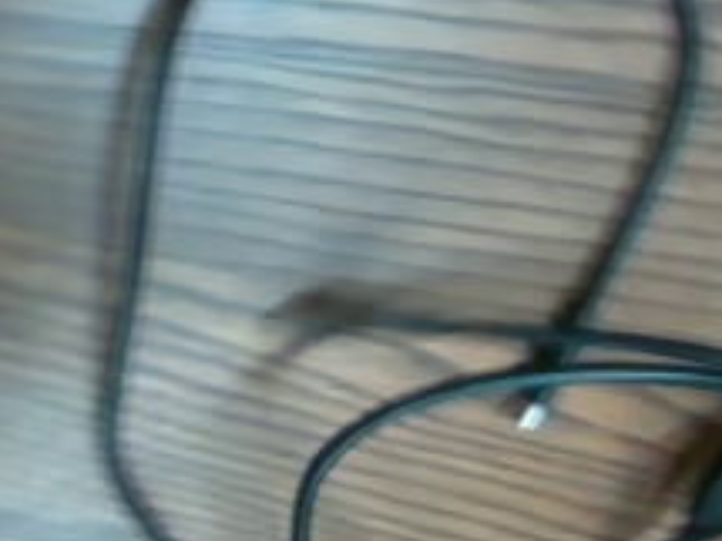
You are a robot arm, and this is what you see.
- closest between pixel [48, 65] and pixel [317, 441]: pixel [48, 65]
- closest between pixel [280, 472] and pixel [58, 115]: pixel [58, 115]
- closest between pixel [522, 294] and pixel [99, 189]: pixel [99, 189]
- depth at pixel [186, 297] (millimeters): 272
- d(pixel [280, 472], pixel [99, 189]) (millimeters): 91
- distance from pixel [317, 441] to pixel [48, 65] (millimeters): 120
